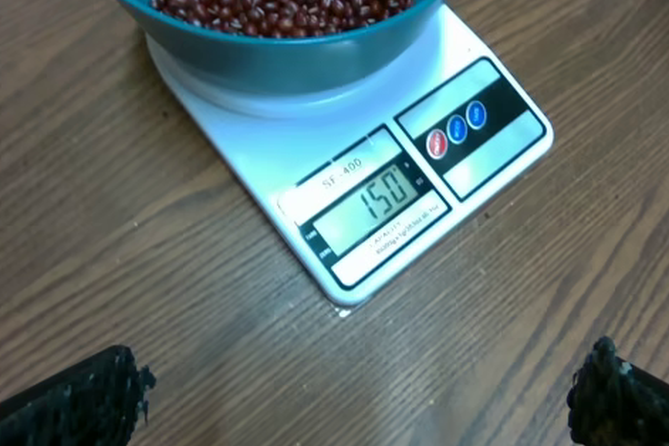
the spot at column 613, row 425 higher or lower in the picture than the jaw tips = lower
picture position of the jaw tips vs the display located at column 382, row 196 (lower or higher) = lower
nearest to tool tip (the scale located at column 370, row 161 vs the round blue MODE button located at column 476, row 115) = scale
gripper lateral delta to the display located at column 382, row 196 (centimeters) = 0.8 to the right
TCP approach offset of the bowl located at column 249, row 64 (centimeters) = 10.3
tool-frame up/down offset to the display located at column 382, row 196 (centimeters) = 2.2 down
